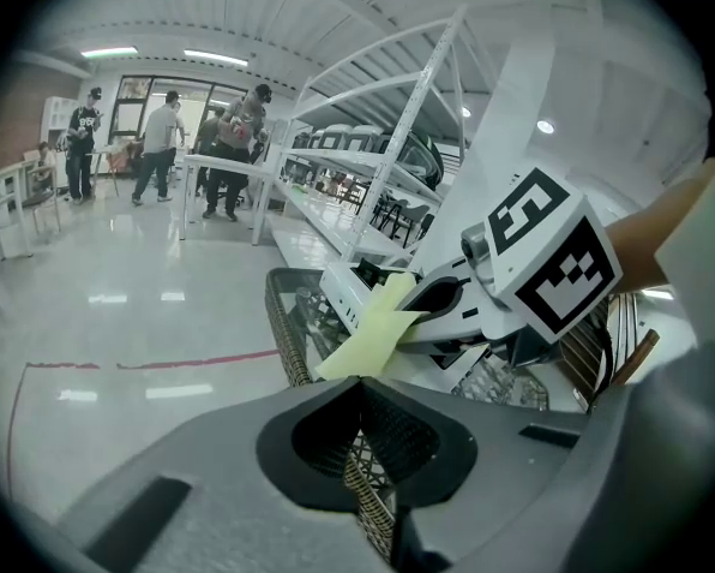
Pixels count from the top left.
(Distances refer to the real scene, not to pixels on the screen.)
From the spot at pixel (x=204, y=257) to the spot at pixel (x=242, y=374) it is 1123 millimeters.
Out of the spot at pixel (x=396, y=317) and the spot at pixel (x=204, y=257), closest to the camera is the spot at pixel (x=396, y=317).
Of the spot at pixel (x=437, y=143) and the spot at pixel (x=352, y=296), nearest the camera position is the spot at pixel (x=352, y=296).
Measured point to point, the spot at pixel (x=352, y=296) and the spot at pixel (x=433, y=324) are 138 millimeters apart.
In the real scene, the spot at pixel (x=228, y=281) and the spot at pixel (x=437, y=143) are separated by 1781 millimeters, point to point.
The camera sees the spot at pixel (x=433, y=324) at a depth of 143 millimeters.
